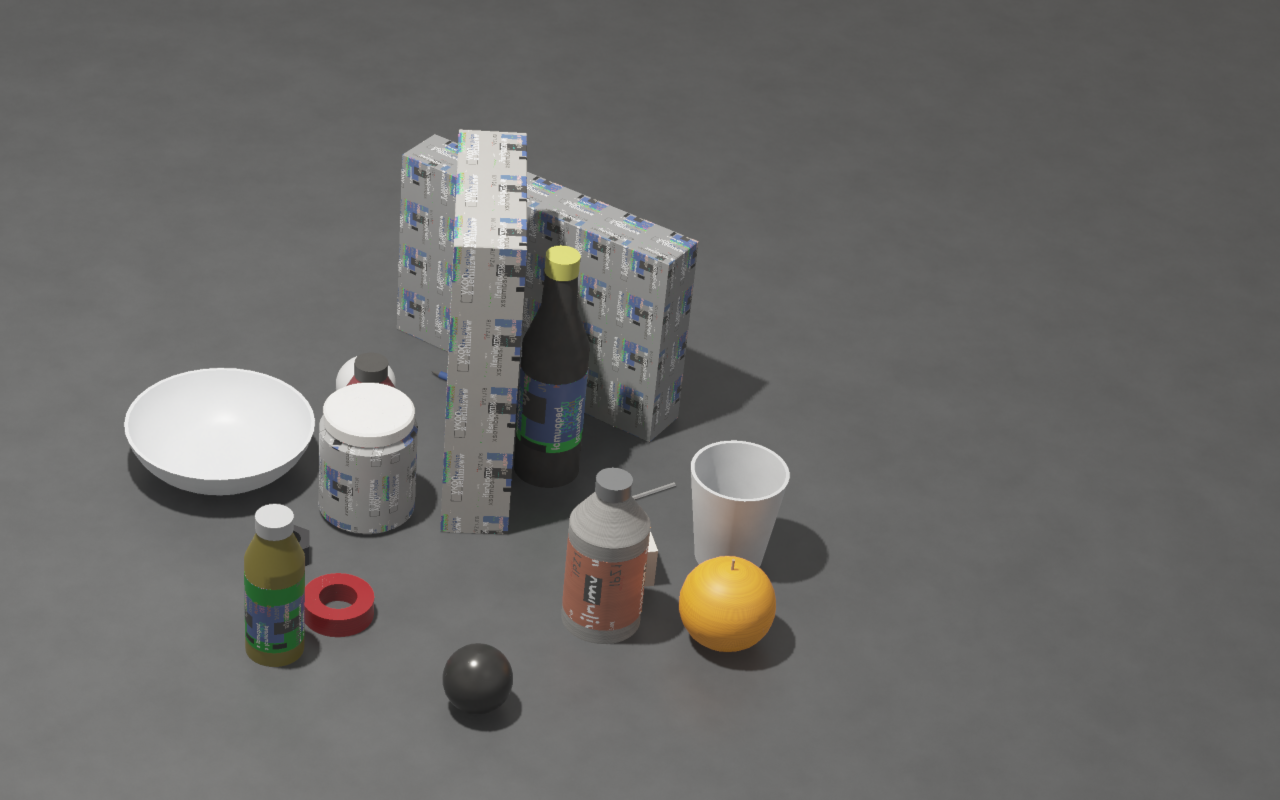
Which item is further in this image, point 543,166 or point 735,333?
point 543,166

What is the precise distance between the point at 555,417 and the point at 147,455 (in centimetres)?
36.4

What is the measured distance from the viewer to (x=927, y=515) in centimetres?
220.7

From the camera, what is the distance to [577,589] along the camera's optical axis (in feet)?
6.571

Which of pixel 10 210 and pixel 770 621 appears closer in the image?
pixel 770 621

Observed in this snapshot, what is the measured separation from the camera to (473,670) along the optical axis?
1910 mm

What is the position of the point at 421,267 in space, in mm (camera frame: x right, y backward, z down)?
(-209, -2318, -127)

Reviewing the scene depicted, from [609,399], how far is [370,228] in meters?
0.404

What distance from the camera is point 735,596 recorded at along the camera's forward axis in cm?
198.6

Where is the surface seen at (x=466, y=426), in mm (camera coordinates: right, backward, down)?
(-148, -2061, 23)

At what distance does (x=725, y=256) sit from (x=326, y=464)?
614mm

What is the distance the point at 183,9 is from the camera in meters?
2.884

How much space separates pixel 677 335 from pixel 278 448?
37.8 cm

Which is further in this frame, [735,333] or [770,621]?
[735,333]

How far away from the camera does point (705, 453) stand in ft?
6.895

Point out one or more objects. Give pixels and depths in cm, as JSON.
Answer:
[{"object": "bottle", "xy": [274, 590], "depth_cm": 192.2}, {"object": "jar", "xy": [367, 458], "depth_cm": 206.1}]

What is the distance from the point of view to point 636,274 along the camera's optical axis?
7.126ft

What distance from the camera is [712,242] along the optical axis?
255.9 cm
